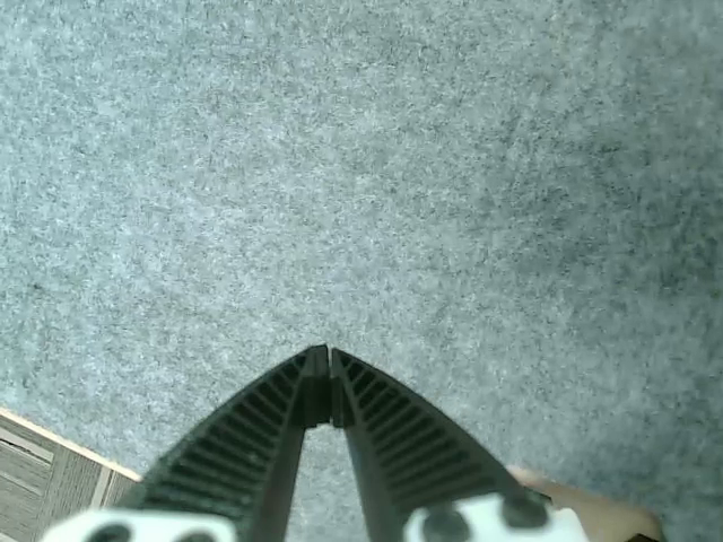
pixel column 299, row 313 distance from viewpoint (metres): 0.261
farthest of pixel column 43, row 503 and pixel column 266, row 365: pixel column 43, row 503
pixel column 350, row 237 range from camera (metres): 0.253
pixel column 555, row 111 z distance from camera (metres): 0.231
pixel column 93, row 171 depth (metres): 0.277
pixel column 225, row 268 depth (metres): 0.267
